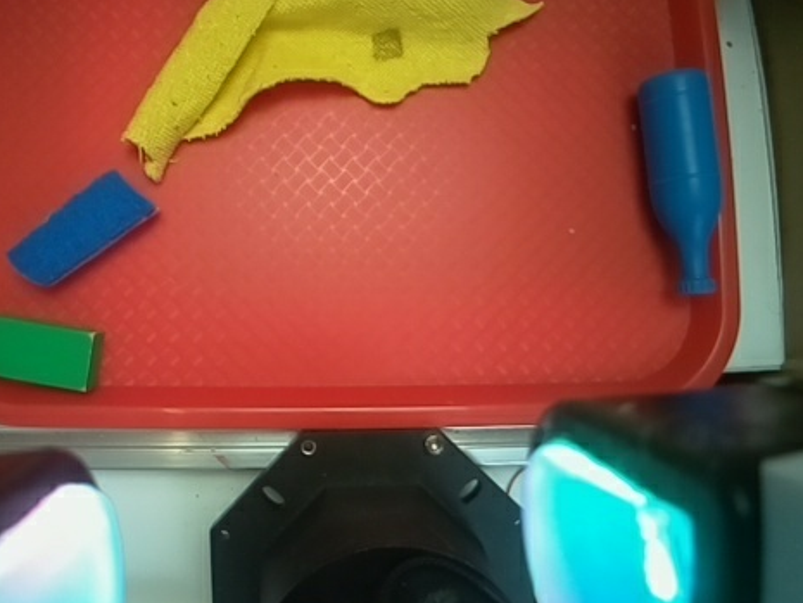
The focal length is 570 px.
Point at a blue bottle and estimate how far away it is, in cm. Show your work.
Pixel: (682, 173)
Edges: (671, 72), (699, 295)
Size in pixels = √((699 - 671)² + (295 - 72)²) = 225 px
True size ≈ 12.1 cm
Distance = focal length · true size / size in pixels = 570 · 12.1 / 225 = 30.7 cm
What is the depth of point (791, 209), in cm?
32.0
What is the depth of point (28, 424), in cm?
29.1
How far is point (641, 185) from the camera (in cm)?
32.0
